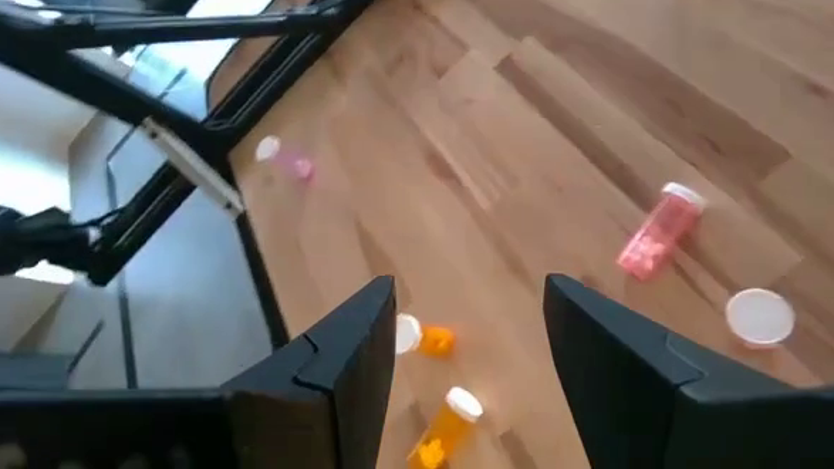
(1) In the frame, is the pink bottle at column 675, row 213 to the right or to the left of the orange bottle at column 461, row 411? Format: JSON
Solution: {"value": "right"}
(2) To land on the pink bottle at column 675, row 213, should the orange bottle at column 461, row 411 move up or down on screen? Format: JSON
Solution: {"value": "up"}
